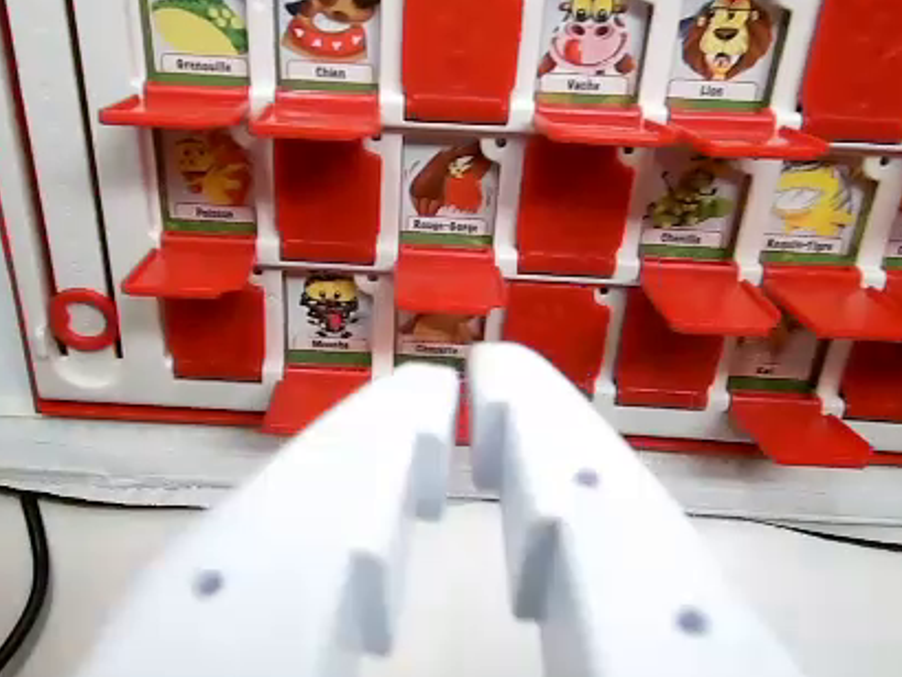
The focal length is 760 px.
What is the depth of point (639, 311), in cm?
20.9
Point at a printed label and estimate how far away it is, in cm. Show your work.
Location: (192, 5)
Edges: (143, 23), (244, 12)
Apparent span = √((244 − 143)² + (23 − 12)²) = 102 px
Actual span ≈ 2.5 cm
Distance from the camera = focal length × actual span ÷ apparent span = 760 × 2.5 ÷ 102 = 18.6 cm
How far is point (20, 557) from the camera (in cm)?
23.3
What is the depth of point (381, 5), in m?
0.181
